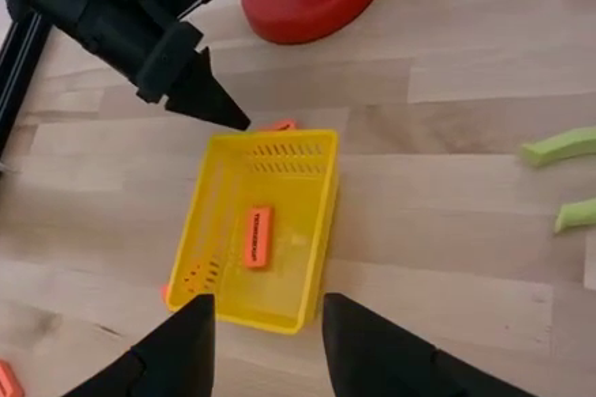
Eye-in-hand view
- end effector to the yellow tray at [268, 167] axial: 29 centimetres.
